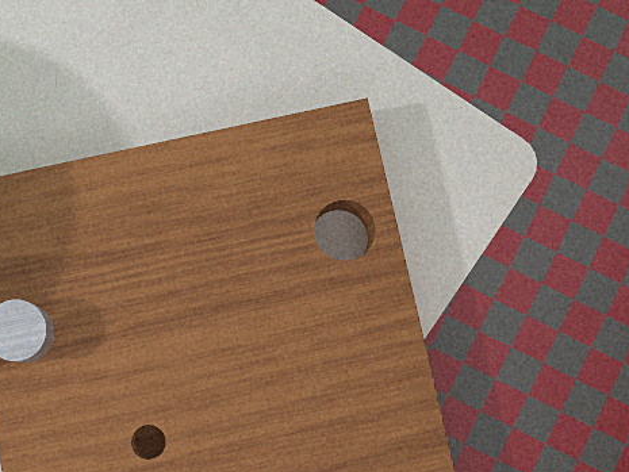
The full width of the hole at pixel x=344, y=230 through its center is 3 cm.
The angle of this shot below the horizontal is 79 deg.
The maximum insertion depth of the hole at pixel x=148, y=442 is 2 cm.
